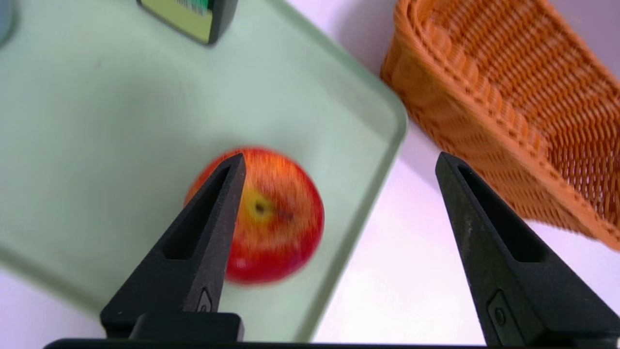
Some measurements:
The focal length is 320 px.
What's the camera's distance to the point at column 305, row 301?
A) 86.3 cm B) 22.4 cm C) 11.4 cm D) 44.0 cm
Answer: B) 22.4 cm
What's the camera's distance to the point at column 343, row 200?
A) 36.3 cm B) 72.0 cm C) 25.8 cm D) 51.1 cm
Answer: C) 25.8 cm
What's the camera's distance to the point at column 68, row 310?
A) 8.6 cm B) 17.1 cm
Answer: B) 17.1 cm
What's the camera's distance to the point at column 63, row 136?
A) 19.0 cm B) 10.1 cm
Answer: A) 19.0 cm
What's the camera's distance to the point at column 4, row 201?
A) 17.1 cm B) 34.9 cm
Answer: A) 17.1 cm
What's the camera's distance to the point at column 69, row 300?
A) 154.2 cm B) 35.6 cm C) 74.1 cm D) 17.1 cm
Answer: D) 17.1 cm
